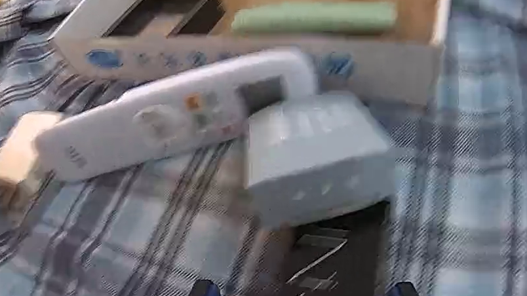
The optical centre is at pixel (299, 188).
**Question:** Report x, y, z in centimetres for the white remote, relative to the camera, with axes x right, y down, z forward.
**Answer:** -4.5, -3.4, 17.2

